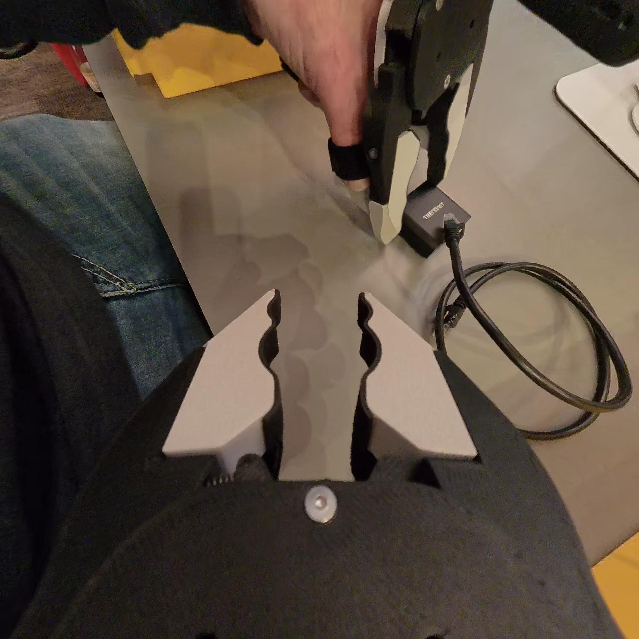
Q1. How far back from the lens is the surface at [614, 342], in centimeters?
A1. 21.2 centimeters

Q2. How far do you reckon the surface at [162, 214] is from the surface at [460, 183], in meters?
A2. 0.281 meters

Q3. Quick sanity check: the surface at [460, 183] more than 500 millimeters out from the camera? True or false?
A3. false

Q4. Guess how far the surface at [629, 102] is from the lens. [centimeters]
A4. 31.4 centimeters

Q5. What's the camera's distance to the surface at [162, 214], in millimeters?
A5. 231 millimeters

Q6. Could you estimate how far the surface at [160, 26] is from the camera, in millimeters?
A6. 152 millimeters

